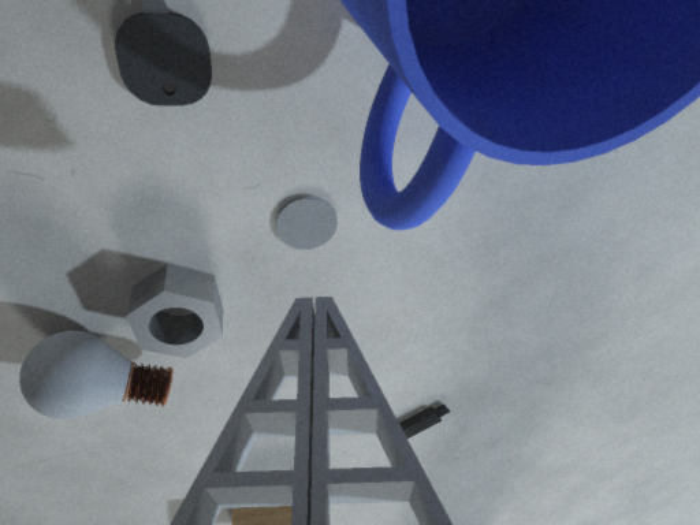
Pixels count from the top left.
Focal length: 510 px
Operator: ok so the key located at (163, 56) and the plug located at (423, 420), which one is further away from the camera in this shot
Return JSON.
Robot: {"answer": "plug"}
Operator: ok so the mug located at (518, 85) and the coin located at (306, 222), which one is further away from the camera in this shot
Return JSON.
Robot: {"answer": "coin"}
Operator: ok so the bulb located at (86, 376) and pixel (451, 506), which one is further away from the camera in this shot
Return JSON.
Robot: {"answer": "pixel (451, 506)"}
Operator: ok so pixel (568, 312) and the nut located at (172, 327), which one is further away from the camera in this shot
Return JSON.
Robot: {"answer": "pixel (568, 312)"}
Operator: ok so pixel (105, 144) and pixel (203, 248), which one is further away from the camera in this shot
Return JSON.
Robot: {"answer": "pixel (203, 248)"}
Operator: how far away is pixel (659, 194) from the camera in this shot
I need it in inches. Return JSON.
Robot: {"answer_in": 8.9}
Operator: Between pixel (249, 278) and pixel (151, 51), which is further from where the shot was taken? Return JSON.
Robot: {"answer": "pixel (249, 278)"}
